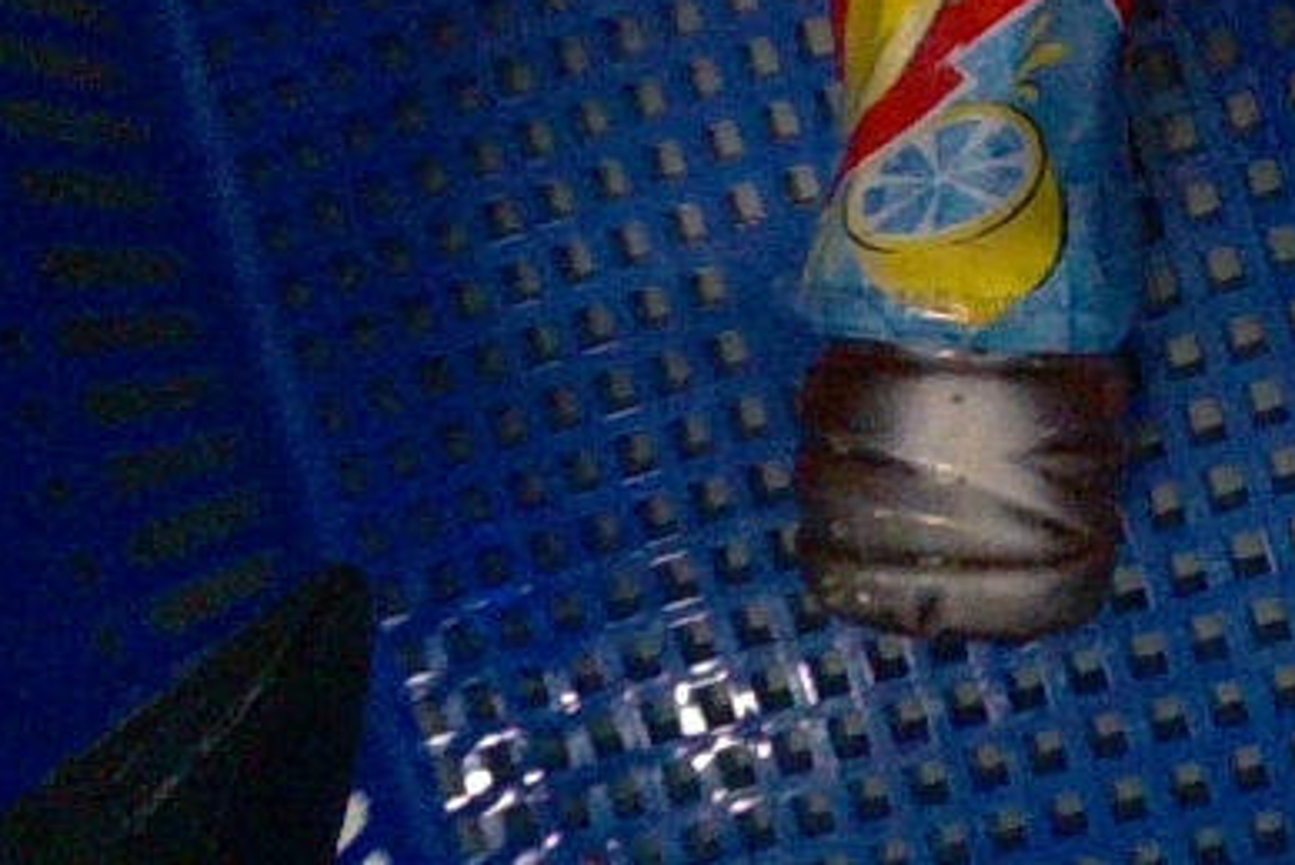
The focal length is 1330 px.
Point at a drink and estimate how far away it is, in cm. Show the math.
Location: (969, 285)
Endpoints: (841, 63), (1114, 74)
Span in pixels = sqrt((1114 - 841)^2 + (74 - 63)^2) = 273 px
Physical span: about 5.2 cm
Distance from the camera = focal length * physical span / span in pixels = 1330 * 5.2 / 273 = 25.3 cm
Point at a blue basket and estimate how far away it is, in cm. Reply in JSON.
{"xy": [278, 101], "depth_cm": 31.8}
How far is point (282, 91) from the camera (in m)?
0.317
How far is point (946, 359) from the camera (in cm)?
24.0
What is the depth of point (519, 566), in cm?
31.0
